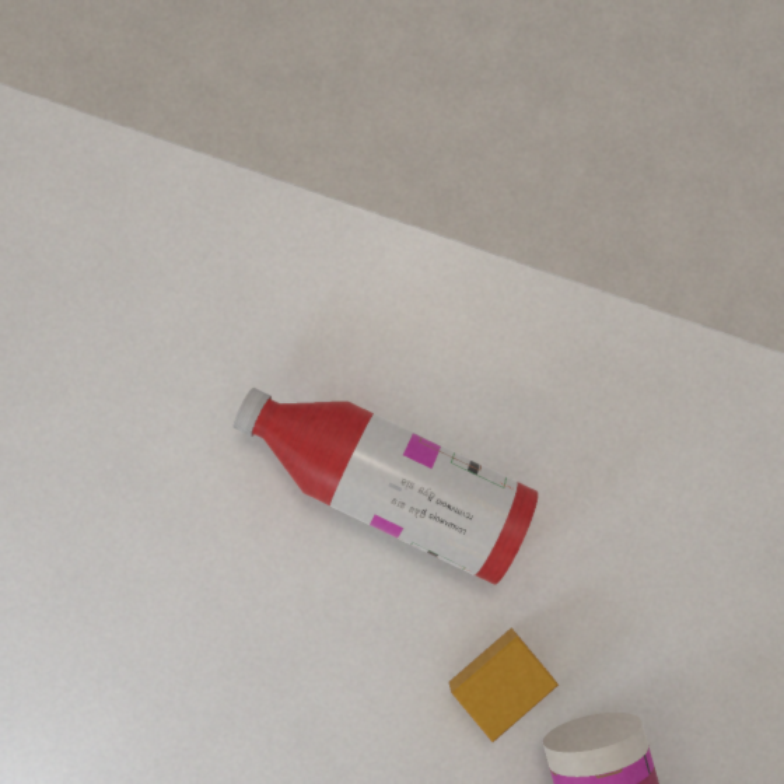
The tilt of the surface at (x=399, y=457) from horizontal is 26°.
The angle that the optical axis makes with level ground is 85°.
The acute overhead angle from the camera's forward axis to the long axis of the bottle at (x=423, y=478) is 65°.
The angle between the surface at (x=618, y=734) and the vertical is 1°.
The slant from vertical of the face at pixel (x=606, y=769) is 87°.
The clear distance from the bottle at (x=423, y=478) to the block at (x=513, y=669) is 4 cm.
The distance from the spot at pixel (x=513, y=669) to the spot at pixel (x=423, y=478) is 14 cm.
